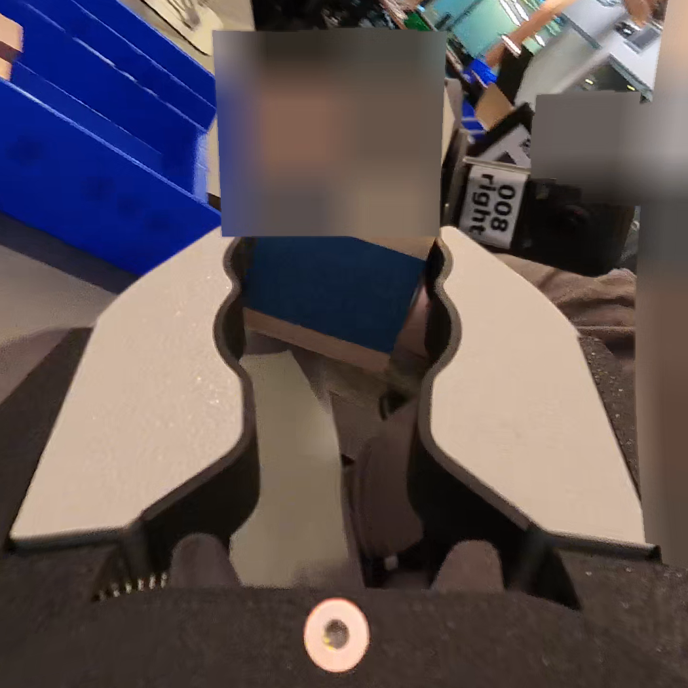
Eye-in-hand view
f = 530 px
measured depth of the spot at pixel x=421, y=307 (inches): 20.2
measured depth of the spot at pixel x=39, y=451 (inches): 2.9
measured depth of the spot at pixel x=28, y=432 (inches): 3.0
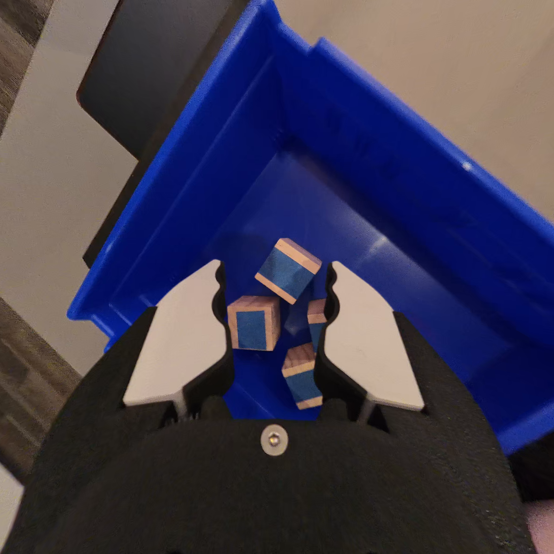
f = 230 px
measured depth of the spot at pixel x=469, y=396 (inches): 2.5
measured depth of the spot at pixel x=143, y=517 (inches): 1.5
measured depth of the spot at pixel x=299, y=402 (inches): 7.8
